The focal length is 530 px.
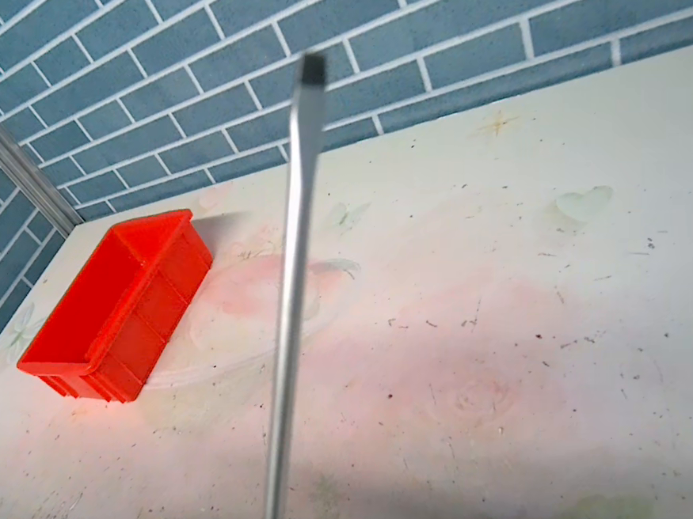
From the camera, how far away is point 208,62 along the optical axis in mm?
619

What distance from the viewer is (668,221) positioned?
1.253 feet

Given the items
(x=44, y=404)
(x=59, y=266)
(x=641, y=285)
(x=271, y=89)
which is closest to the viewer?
(x=641, y=285)

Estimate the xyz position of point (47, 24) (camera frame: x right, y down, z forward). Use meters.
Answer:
(-0.357, -0.260, 0.628)

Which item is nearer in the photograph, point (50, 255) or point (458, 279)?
point (458, 279)

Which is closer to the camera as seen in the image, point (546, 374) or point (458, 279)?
point (546, 374)

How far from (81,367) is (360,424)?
253mm

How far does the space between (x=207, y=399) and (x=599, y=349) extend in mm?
280

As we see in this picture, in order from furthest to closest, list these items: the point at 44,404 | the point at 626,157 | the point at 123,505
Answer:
the point at 44,404 > the point at 626,157 > the point at 123,505

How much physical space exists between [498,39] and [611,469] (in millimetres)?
388

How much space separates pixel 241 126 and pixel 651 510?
0.551m

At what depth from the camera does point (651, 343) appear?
0.325m

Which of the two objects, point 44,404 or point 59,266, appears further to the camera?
point 59,266

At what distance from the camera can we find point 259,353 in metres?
0.442

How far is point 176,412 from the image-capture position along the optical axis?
43.1cm

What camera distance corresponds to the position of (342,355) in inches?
15.96

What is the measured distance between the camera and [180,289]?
1.708 ft

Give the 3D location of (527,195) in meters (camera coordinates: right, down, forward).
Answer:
(0.131, -0.040, 0.449)

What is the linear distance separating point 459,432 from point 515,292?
106 mm

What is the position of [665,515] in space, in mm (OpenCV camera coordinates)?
(142, 111, 259)

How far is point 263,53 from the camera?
0.600 m

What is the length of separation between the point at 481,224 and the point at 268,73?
303 mm

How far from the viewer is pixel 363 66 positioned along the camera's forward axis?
0.595 meters
